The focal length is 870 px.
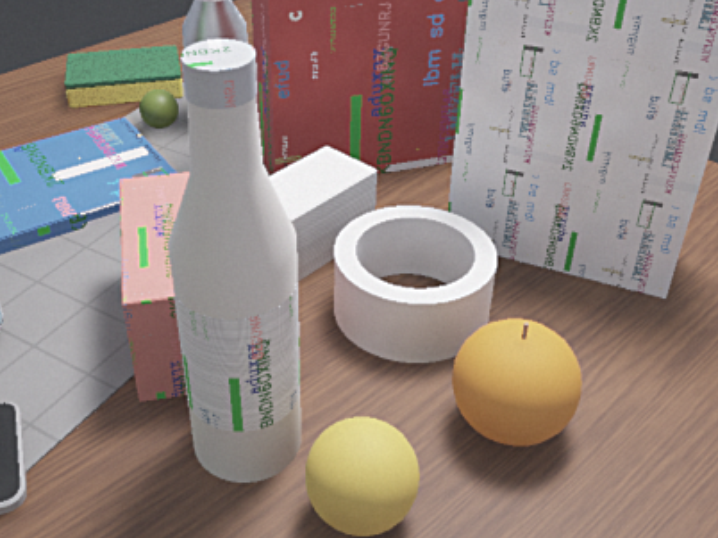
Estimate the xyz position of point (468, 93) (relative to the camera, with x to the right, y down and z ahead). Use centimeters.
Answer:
(7.1, -11.4, 56.2)

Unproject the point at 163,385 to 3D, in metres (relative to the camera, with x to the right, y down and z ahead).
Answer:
(-0.113, 0.067, 0.499)

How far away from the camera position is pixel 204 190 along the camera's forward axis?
0.368 metres

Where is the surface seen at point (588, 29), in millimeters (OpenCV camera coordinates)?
(134, -140, 508)

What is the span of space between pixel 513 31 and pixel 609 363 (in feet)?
0.695

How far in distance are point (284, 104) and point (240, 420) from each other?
28.8 cm

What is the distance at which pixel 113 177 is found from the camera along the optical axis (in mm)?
671

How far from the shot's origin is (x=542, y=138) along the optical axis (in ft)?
1.837

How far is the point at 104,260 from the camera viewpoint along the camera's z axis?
0.609 meters

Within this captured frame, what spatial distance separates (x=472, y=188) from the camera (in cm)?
60.2

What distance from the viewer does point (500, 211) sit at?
0.604 meters

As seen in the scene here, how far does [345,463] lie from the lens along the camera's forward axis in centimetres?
40.9

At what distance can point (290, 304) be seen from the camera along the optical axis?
16.12 inches

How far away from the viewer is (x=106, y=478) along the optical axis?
1.517 ft
